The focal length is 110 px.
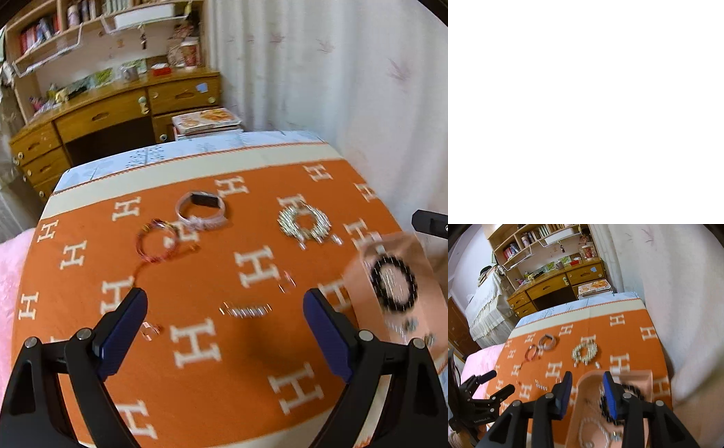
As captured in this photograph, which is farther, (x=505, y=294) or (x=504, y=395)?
(x=505, y=294)

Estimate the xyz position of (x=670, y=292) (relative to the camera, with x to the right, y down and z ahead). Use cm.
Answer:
(15.5, -8.5, 15.2)

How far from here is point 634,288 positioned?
1.479 ft

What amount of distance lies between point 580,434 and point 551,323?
15.42 inches

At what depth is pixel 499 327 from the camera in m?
1.280

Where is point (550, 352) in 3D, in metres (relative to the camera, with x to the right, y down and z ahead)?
(-0.109, 0.050, 0.331)

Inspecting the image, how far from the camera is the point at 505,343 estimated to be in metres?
0.489

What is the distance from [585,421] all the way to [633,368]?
0.488ft

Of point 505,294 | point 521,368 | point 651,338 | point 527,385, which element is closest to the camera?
point 651,338

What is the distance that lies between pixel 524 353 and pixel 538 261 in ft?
4.815

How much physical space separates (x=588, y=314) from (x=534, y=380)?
286mm

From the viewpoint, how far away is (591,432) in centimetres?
15.2

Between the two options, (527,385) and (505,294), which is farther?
(505,294)

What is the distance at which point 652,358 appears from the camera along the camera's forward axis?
0.719ft

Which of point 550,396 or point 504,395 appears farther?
point 504,395

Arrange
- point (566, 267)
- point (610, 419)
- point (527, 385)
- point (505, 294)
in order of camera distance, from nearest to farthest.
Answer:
point (610, 419) < point (527, 385) < point (566, 267) < point (505, 294)

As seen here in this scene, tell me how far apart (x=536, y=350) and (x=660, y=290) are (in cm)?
40.1

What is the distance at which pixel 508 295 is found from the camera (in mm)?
1184

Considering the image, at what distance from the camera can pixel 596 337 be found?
1.029ft

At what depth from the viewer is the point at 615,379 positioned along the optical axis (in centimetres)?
19.4

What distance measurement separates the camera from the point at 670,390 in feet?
0.525

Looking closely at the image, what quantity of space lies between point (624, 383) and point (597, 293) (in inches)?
27.76

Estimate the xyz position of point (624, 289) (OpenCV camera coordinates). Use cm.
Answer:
(20.4, -25.0, 53.0)
